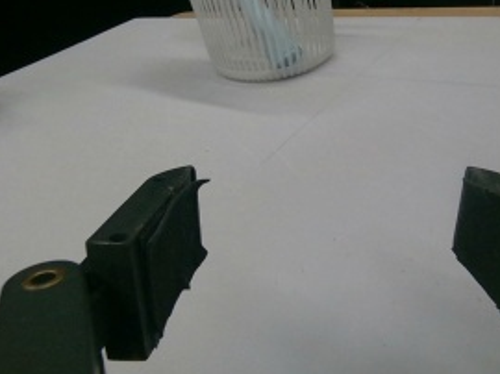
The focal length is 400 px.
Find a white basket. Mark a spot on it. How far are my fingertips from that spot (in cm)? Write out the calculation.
Where the fingertips would meet: pixel (327, 206), depth ~ 11.2 cm
White basket: pixel (262, 4), depth ~ 31.7 cm
Ahead = object depth - fingertip depth = 31.7 - 11.2 = 20.5 cm
Right of the fingertips ~ -3.5 cm
Down from the fingertips ~ -14.7 cm
Total distance = sqrt(ahead**2 + right**2 + down**2) = sqrt(20.5**2 + (-3.5)**2 + (-14.7)**2) = 25.5 cm
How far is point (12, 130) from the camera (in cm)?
38.3
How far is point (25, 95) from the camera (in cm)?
46.1
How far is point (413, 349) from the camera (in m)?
0.145
